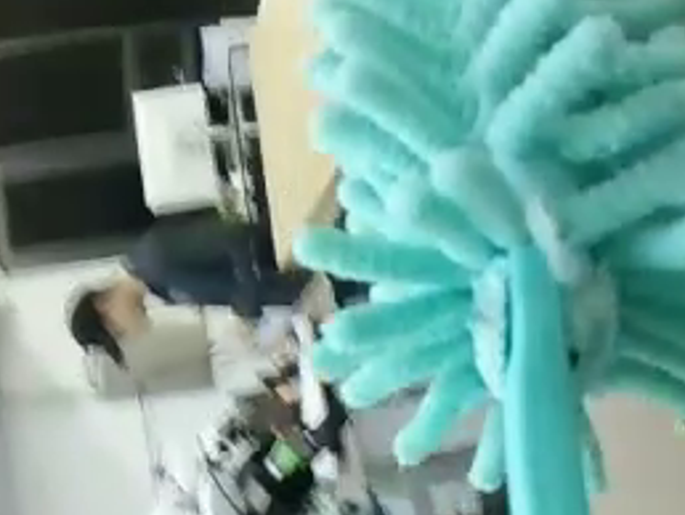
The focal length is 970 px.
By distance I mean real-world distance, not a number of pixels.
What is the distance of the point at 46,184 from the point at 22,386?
4.230 ft

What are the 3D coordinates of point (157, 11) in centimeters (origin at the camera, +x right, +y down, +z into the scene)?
(-122.3, -164.2, 621.8)

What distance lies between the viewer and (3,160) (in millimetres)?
5988

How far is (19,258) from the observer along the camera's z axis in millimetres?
6007

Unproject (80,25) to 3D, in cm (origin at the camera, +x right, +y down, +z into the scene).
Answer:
(-171.1, -155.3, 610.5)

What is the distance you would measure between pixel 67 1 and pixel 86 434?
109.76 inches

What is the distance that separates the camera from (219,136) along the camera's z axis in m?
5.870

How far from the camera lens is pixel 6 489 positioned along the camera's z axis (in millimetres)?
5531

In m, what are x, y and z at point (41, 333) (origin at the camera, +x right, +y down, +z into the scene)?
(-1.887, 0.423, 5.848)

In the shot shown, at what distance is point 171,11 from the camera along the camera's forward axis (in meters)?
6.242

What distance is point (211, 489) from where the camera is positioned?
3.482 feet

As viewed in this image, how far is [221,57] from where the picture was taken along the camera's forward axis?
5.357m

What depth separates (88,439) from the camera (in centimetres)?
565.8

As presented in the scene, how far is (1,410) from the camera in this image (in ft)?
18.328
